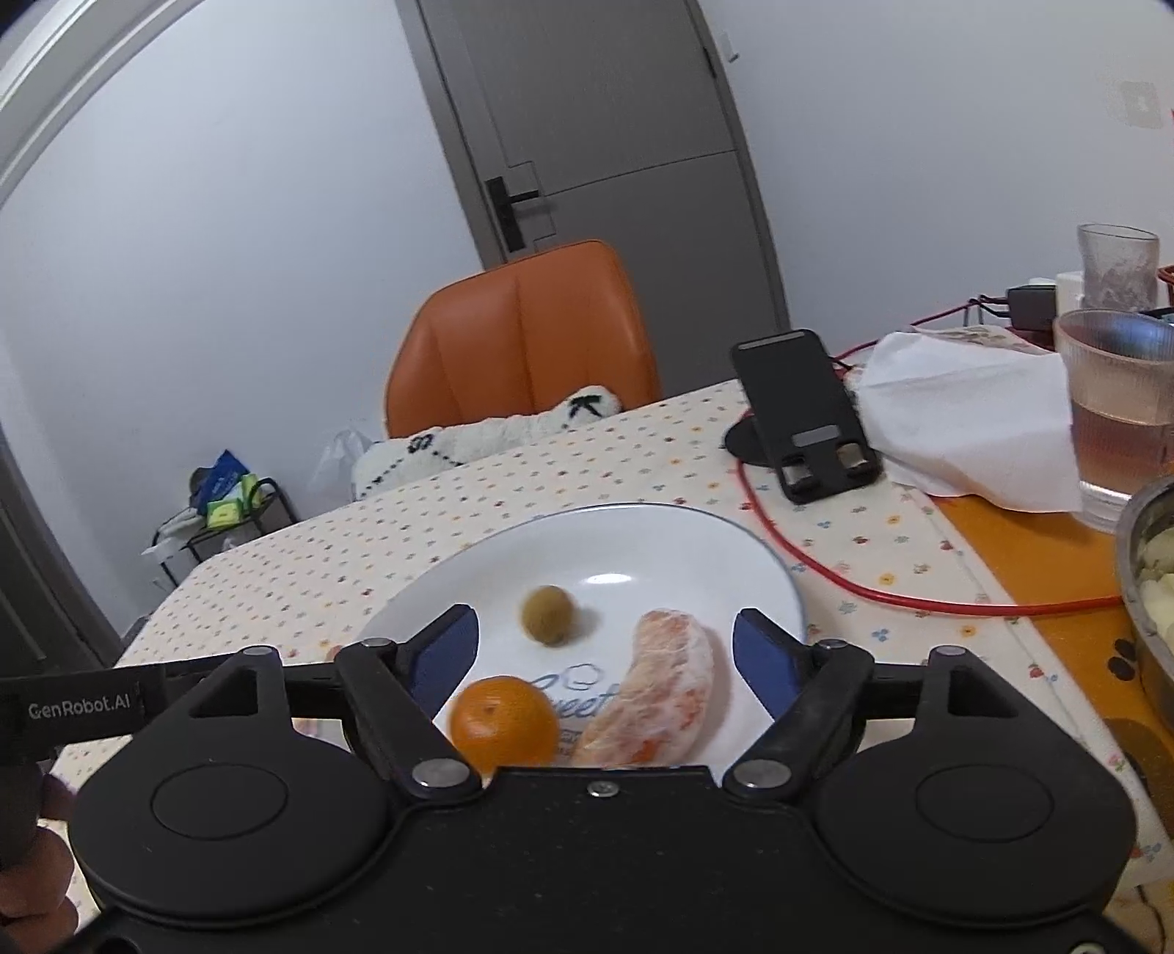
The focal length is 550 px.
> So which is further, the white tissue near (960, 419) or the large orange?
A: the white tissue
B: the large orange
A
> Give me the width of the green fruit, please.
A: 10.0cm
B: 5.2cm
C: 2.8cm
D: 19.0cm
C
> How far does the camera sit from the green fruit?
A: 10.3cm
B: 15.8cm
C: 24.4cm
C
